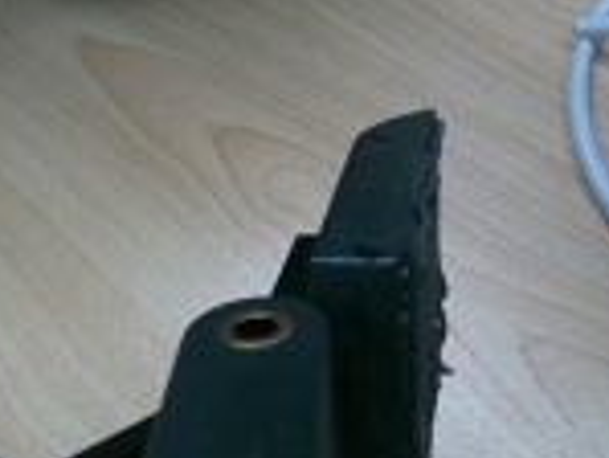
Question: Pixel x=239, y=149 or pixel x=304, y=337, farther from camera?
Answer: pixel x=239, y=149

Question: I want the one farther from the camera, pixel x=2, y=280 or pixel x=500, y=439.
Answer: pixel x=2, y=280

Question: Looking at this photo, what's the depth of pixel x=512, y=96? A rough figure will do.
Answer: approx. 23 cm

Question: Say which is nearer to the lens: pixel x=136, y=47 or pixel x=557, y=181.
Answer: pixel x=557, y=181

